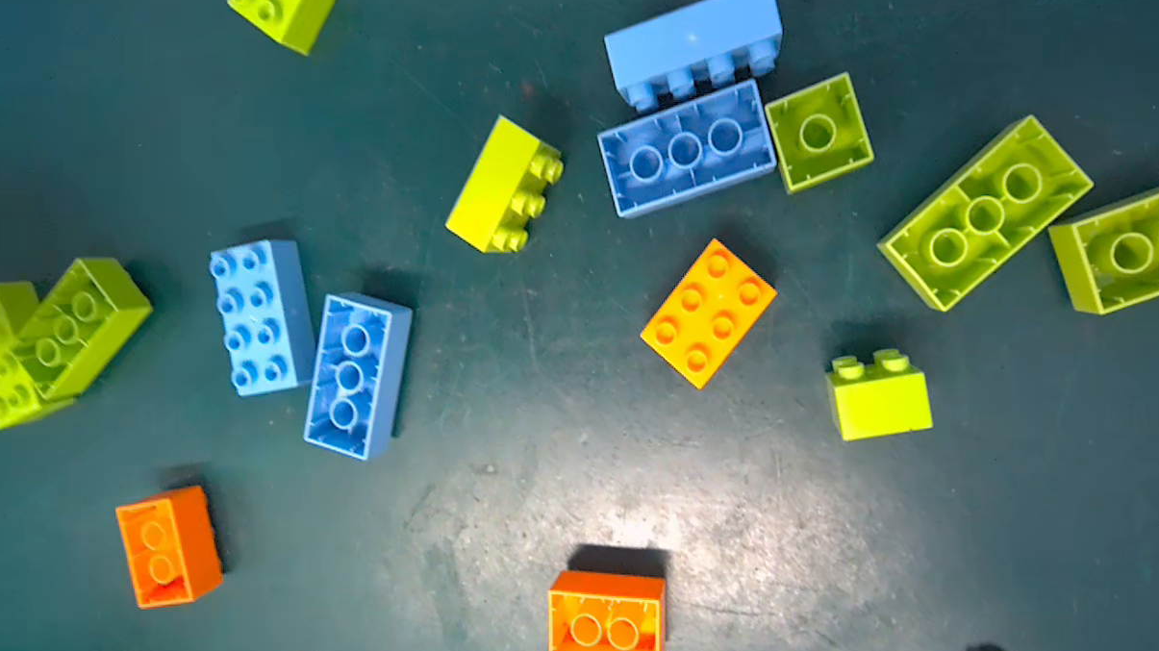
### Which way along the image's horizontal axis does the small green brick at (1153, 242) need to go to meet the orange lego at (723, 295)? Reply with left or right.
Left.

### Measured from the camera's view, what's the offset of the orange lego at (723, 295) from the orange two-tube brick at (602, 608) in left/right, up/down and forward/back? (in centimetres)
Right by 4.8 centimeters; up by 12.4 centimeters; back by 2.0 centimeters.

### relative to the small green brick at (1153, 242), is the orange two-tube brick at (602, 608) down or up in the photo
Down.

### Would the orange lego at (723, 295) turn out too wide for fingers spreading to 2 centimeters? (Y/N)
Y.

